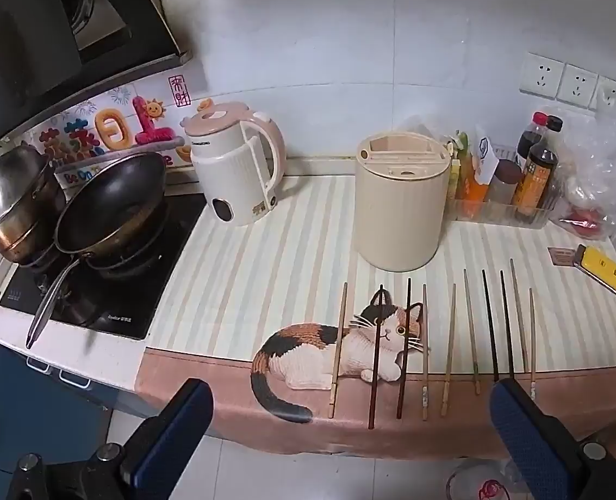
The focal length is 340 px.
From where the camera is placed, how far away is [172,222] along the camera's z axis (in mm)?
774

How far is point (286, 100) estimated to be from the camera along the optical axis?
0.679 metres

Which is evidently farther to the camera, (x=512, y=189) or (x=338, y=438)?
(x=512, y=189)

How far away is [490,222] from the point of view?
0.632 m

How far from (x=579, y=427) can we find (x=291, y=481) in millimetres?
985

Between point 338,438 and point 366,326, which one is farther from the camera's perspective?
point 366,326

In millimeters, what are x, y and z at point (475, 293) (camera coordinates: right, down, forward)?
(294, 73, 533)

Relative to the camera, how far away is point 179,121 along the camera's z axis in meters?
0.751

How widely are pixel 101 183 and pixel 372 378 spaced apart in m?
0.782

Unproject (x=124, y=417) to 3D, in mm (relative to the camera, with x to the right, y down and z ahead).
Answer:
(-843, 706, 1187)

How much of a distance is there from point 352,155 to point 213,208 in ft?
1.109

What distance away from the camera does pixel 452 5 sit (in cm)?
44.7

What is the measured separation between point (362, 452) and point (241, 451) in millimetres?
815

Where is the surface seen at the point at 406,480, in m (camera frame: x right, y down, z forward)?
(0.328, 0.810, 0.937)

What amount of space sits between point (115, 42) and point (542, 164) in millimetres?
870

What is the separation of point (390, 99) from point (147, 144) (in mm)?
633

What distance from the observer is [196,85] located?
670mm

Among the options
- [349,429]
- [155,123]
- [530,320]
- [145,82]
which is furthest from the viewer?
[155,123]

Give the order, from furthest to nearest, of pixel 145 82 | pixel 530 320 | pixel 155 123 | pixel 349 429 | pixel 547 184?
pixel 155 123 → pixel 145 82 → pixel 547 184 → pixel 530 320 → pixel 349 429

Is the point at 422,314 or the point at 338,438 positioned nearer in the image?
the point at 338,438

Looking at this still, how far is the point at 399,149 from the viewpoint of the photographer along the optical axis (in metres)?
0.535

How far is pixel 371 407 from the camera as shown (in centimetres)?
43.5

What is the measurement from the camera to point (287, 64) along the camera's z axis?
0.614 metres
